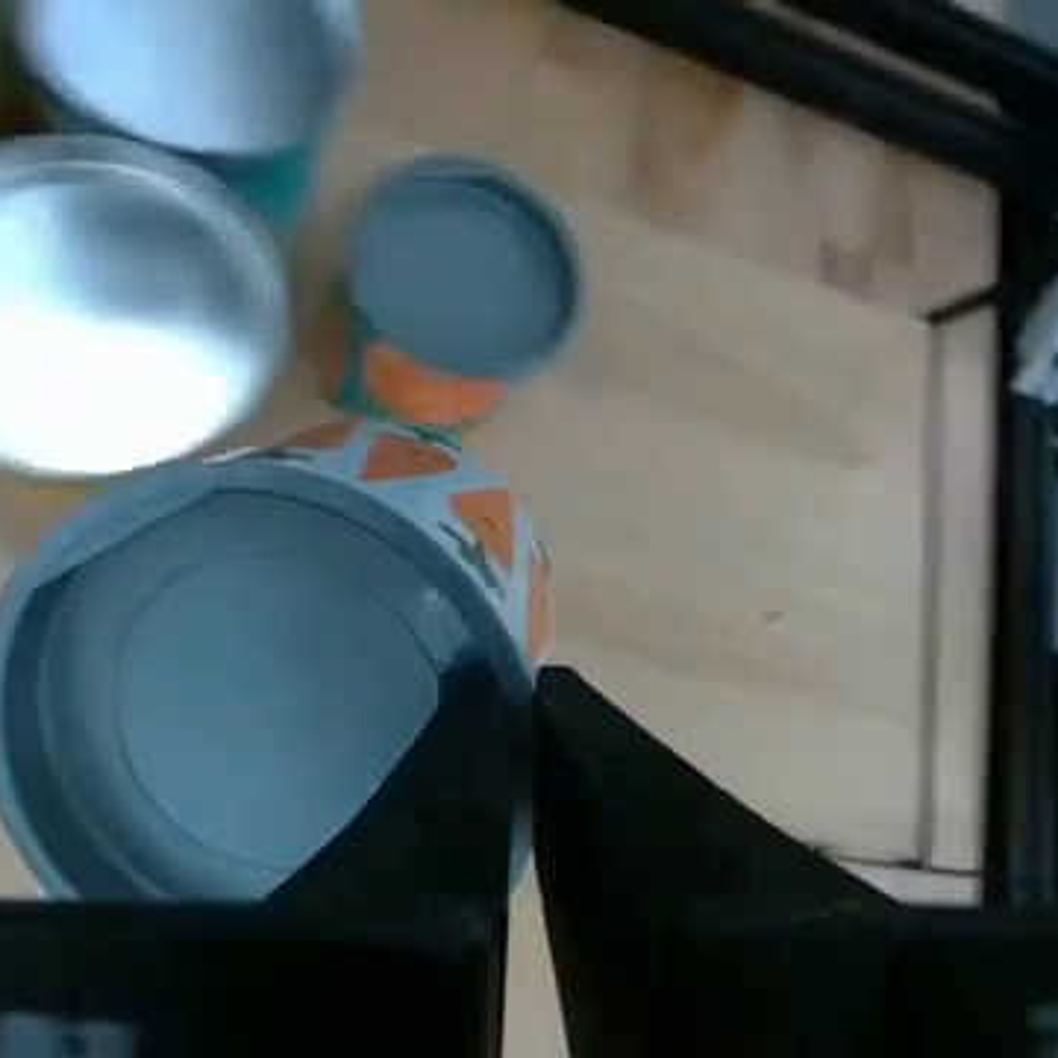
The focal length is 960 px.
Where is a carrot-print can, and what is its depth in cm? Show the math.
Pixel: (462, 280)
Opposite edges: (348, 271), (574, 324)
Span in pixels = √((574 − 348)² + (324 − 271)²) = 232 px
Real span ≈ 6.0 cm
Depth = focal length × real span / span in pixels = 960 × 6.0 / 232 = 24.8 cm
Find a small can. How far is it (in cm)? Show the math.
Pixel: (216, 77)
Opposite edges: (45, 116), (336, 116)
Span in pixels = 336 − 45 = 291 px
Real span ≈ 5.9 cm
Depth = focal length × real span / span in pixels = 960 × 5.9 / 291 = 19.5 cm
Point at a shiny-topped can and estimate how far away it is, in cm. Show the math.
Pixel: (83, 298)
Opposite edges: (85, 136), (85, 477)
Span in pixels = 477 − 136 = 341 px
Real span ≈ 6.4 cm
Depth = focal length × real span / span in pixels = 960 × 6.4 / 341 = 18.0 cm
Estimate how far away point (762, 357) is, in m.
0.33
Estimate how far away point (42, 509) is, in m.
0.19
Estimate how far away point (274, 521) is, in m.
0.11
